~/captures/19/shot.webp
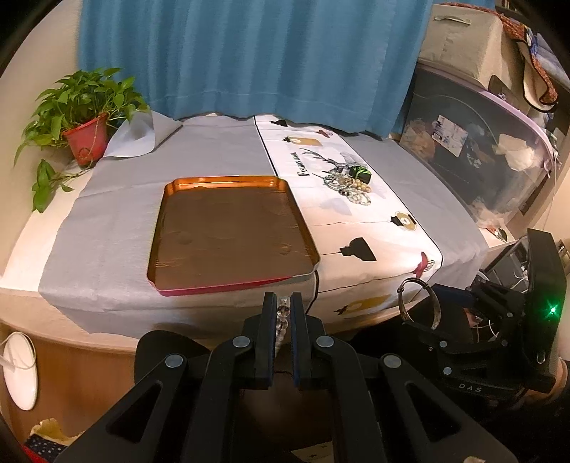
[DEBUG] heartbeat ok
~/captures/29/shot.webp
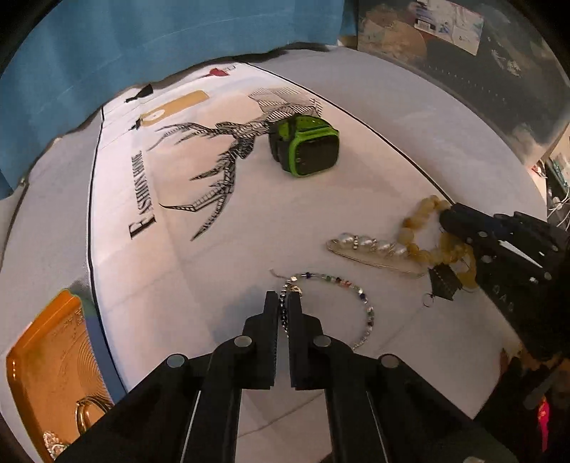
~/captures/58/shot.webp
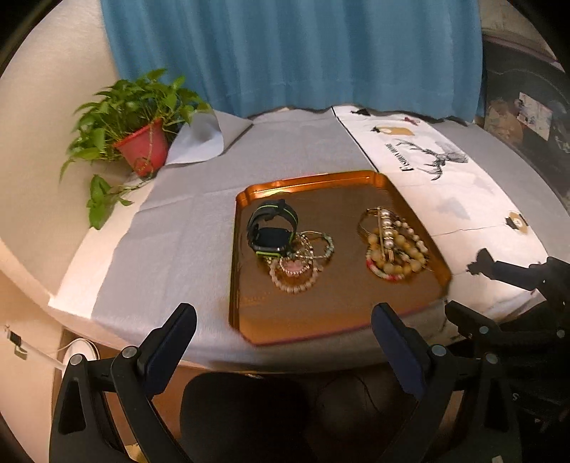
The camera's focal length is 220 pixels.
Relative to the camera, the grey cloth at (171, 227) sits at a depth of 34.7 cm.
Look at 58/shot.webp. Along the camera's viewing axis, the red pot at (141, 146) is 42.7 cm out.
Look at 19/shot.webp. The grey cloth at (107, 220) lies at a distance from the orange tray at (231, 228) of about 25.8 cm.
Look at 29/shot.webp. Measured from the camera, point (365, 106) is 24.2 cm away.
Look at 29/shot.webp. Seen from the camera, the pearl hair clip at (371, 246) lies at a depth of 14.3 cm.
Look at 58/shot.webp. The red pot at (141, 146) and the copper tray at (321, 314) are 54.6 cm apart.
